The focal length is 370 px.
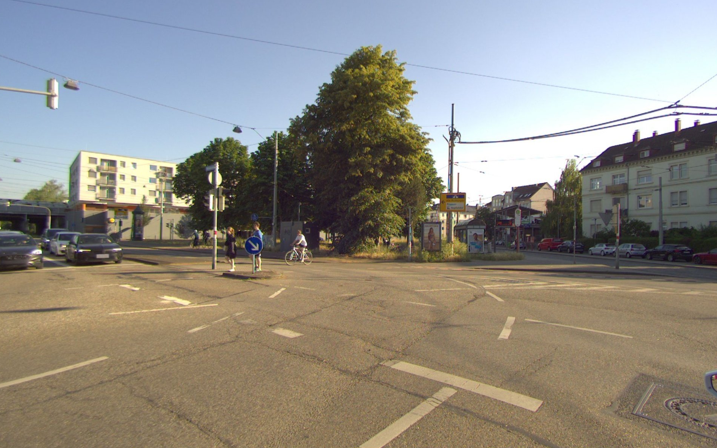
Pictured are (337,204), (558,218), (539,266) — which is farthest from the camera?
(558,218)

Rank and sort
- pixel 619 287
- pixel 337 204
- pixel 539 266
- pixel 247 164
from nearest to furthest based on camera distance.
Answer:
pixel 619 287
pixel 539 266
pixel 337 204
pixel 247 164

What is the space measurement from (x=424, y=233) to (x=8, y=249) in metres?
21.3

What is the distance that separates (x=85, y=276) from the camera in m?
11.5

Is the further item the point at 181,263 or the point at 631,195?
the point at 631,195

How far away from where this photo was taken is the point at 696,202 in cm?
4691

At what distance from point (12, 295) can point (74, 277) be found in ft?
10.1

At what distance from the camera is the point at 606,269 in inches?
710

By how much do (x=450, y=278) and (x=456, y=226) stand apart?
24.1m

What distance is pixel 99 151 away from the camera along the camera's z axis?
7919 cm

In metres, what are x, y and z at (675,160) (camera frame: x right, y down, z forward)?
(42.42, -8.15, 49.40)

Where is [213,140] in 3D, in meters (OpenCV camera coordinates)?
(-18.49, -10.25, 47.65)

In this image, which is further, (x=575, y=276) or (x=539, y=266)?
(x=539, y=266)

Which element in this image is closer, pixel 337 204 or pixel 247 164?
pixel 337 204

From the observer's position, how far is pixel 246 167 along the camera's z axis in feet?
161

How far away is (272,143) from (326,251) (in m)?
18.9

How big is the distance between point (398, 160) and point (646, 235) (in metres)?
31.1

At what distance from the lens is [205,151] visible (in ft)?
155

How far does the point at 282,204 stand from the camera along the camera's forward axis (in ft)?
150

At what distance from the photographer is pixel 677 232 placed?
37176mm

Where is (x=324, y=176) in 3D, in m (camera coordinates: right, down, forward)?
(-2.74, -3.62, 29.61)

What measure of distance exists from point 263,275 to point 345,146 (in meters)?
18.5

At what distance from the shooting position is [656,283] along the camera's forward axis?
12.0 meters
